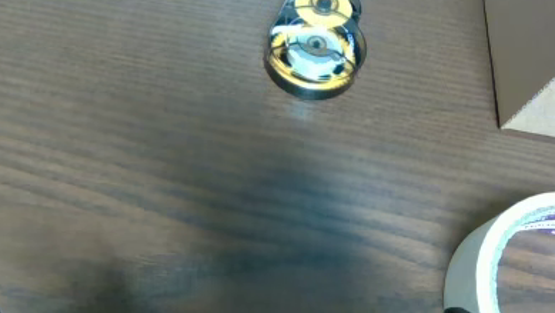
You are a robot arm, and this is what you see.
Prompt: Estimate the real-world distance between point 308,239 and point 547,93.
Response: 11.1 centimeters.

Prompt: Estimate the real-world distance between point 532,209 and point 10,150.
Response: 20.8 centimeters.

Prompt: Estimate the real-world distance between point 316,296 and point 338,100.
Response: 9.2 centimeters.

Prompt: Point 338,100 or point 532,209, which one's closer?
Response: Point 532,209.

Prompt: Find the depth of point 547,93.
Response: 19.9 centimeters.

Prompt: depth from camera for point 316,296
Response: 17.8 centimeters.

